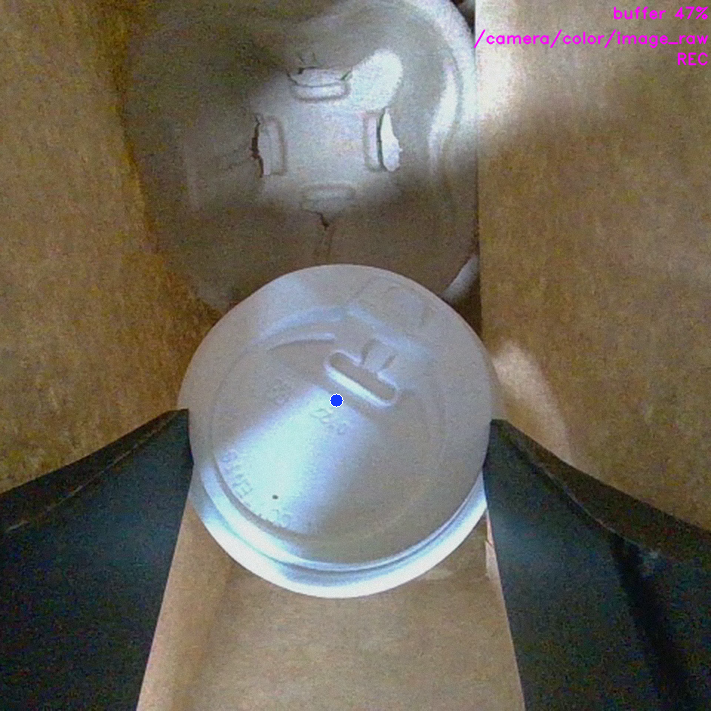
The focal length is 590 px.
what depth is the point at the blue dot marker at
5.0 in
